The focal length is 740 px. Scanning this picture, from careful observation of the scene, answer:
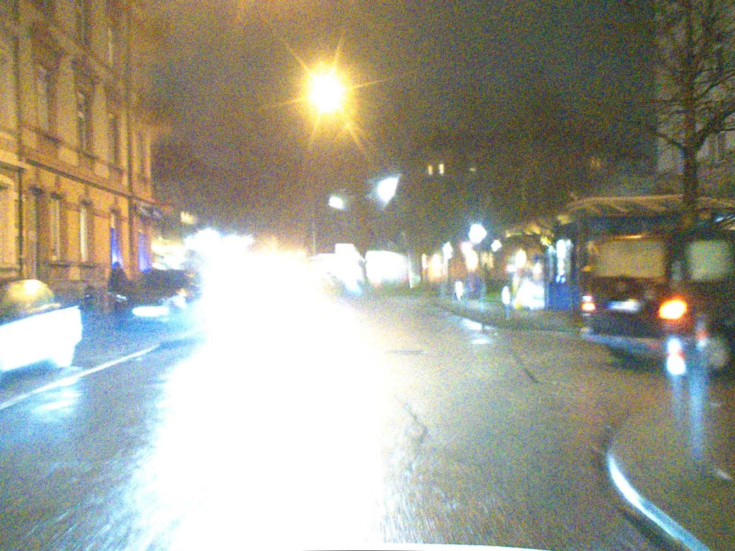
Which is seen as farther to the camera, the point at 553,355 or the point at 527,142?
the point at 527,142

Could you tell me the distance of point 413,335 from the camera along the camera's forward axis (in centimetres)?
1631

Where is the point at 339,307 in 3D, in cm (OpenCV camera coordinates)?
(-177, 191, 4678)

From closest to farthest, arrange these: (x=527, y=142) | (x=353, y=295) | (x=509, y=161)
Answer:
1. (x=527, y=142)
2. (x=509, y=161)
3. (x=353, y=295)

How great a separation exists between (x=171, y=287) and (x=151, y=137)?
1672 cm

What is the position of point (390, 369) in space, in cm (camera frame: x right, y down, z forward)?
(33, 130, 1076)

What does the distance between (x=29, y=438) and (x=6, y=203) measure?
1513 centimetres

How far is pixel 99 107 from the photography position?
27.6 m

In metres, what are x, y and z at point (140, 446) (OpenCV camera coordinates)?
(-2.05, 1.47, 6.69)

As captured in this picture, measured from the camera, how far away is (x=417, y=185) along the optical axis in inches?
1893

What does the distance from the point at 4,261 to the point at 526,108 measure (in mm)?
21179

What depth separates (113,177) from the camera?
1139 inches

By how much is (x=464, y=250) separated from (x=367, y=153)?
37.1 feet

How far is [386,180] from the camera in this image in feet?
158

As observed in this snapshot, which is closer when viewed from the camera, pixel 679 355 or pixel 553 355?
pixel 679 355

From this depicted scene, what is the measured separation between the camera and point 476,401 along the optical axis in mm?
8445

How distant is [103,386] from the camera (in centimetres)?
1012

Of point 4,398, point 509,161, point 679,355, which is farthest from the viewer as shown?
point 509,161

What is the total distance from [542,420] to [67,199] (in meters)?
20.7

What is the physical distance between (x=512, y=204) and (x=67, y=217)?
17560 mm

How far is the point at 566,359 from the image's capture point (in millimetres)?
11794

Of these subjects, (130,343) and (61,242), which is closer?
(130,343)

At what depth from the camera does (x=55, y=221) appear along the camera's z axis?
24055 mm
